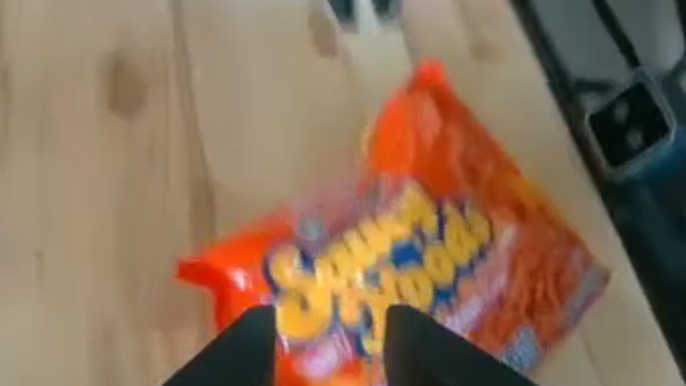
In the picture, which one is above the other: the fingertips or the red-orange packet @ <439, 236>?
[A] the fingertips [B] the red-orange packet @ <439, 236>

[B] the red-orange packet @ <439, 236>

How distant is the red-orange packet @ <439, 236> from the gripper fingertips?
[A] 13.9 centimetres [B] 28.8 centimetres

[A] 13.9 centimetres

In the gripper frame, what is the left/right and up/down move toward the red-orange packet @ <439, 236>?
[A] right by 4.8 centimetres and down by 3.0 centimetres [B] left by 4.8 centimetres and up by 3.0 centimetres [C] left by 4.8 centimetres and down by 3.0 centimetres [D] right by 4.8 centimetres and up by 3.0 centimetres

[A] right by 4.8 centimetres and down by 3.0 centimetres

